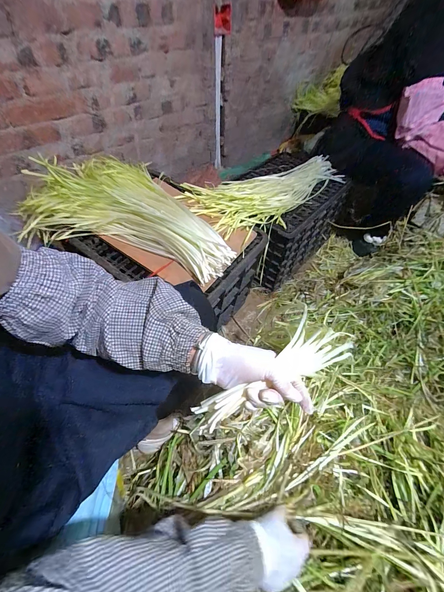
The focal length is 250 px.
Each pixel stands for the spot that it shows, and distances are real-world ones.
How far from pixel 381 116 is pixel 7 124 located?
1277 mm

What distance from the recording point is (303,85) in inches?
67.63

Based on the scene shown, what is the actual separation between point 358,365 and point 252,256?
0.476 meters

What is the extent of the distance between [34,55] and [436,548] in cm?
140.8

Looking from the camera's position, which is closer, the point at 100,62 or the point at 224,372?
the point at 224,372

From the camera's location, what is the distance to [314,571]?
0.393 meters

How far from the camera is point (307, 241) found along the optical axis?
3.101ft

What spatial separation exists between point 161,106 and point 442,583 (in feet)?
4.809

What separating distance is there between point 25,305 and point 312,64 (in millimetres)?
2295

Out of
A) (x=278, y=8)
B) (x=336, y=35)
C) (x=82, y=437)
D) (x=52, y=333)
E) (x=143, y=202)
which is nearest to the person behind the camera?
(x=52, y=333)

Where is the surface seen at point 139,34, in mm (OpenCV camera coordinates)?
(-269, -855, 816)

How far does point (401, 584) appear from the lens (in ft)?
1.237

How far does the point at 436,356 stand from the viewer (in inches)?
28.29

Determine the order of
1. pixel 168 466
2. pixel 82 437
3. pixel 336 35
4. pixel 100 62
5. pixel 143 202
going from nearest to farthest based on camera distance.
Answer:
pixel 82 437 → pixel 168 466 → pixel 143 202 → pixel 100 62 → pixel 336 35

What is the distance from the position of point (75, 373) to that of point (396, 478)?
0.635m

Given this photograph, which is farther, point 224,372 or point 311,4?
point 311,4

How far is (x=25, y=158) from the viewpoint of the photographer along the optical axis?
814 millimetres

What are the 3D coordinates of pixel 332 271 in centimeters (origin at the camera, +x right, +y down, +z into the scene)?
(44.9, -9.8, 101.1)

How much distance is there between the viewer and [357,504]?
0.461 meters

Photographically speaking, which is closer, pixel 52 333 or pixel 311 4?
pixel 52 333

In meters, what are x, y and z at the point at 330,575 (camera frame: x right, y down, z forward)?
(0.172, 0.443, 0.395)

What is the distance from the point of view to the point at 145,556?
0.276 m

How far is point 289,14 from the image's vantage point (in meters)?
1.441
